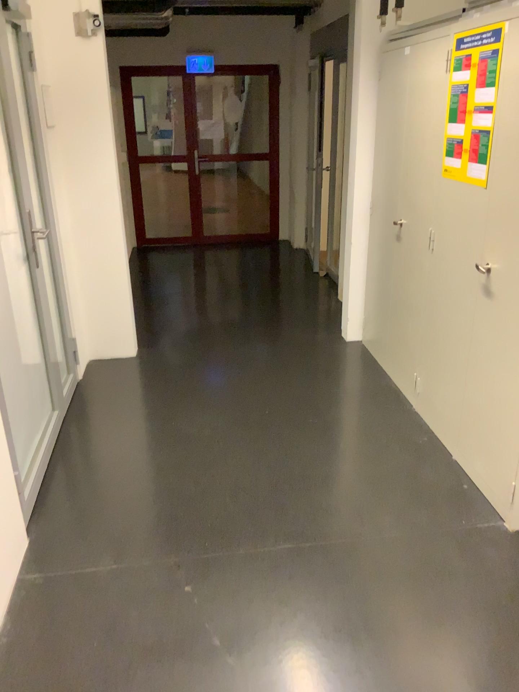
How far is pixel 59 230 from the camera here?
3340 mm

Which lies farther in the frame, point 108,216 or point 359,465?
point 108,216

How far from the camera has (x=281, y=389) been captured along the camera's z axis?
3.46m

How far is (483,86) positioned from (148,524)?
2.19 meters

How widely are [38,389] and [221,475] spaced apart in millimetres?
966

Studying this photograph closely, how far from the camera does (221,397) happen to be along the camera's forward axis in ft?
11.1

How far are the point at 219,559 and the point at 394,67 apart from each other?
2694mm

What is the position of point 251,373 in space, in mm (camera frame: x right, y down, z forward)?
(-45, 221, 3680)

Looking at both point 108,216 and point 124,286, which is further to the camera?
point 124,286

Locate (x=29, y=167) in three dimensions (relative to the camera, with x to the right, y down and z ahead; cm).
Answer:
(-110, -82, 277)

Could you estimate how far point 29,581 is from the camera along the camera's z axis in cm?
208

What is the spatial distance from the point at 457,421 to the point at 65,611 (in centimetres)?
182

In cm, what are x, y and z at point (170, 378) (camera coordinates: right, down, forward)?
(-56, 25, 364)

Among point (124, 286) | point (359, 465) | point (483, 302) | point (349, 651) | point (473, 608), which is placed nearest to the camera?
point (349, 651)

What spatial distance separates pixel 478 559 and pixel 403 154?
2.09 metres

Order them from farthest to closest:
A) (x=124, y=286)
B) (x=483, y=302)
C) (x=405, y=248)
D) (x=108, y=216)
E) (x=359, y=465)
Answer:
(x=124, y=286), (x=108, y=216), (x=405, y=248), (x=359, y=465), (x=483, y=302)

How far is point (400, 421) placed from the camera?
10.1 feet

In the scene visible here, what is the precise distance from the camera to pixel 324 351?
3961 mm

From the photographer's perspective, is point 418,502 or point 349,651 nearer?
point 349,651

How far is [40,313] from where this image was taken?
2.97 meters

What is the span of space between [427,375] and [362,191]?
4.25 ft

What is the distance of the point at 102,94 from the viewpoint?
3.37 meters

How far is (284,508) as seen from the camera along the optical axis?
96.3 inches
